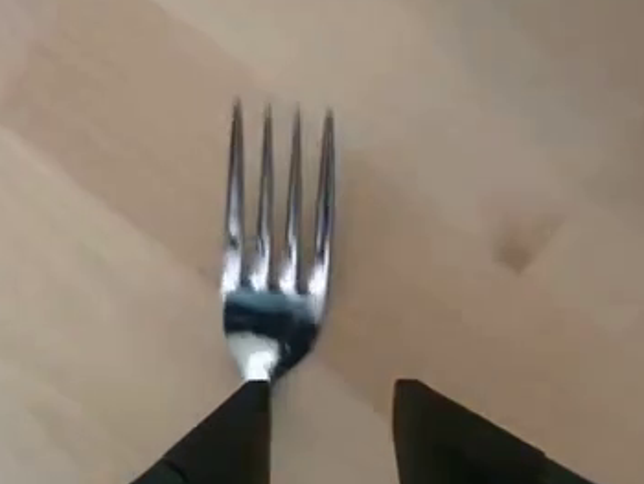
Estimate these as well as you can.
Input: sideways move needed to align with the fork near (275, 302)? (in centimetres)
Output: 1.2 centimetres left
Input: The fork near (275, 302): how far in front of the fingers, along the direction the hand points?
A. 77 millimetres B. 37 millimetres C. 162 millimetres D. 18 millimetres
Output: B. 37 millimetres
